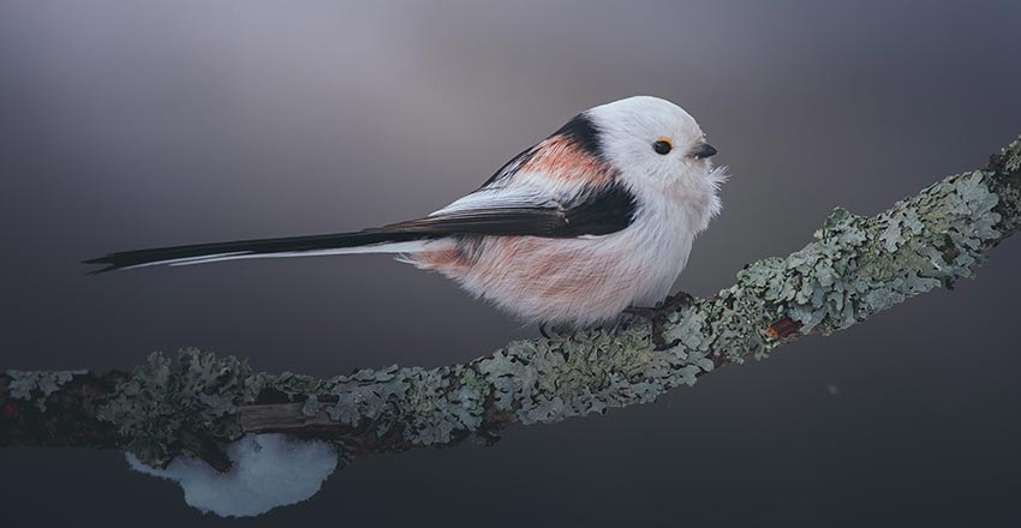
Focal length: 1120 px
length the patch of snow near (250, 475) please
I need it in millimetres. A rough figure will do. 45 mm
Before I go further, how long is the bird near (545, 221)? I need it in millimetres. A rough figure will do. 140 mm
